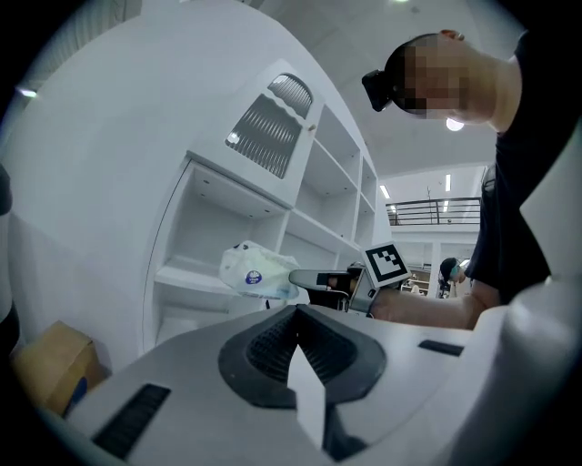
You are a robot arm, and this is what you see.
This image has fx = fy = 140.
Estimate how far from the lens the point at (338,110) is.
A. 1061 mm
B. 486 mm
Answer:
A
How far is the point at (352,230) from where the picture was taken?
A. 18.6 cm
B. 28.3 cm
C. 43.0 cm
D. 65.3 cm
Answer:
D
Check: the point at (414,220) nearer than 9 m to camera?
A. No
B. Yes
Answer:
B
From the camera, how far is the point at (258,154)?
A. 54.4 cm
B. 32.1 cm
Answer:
B
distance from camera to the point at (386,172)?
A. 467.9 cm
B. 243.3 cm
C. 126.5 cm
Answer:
A
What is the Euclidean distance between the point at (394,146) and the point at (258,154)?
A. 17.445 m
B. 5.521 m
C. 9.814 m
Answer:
B
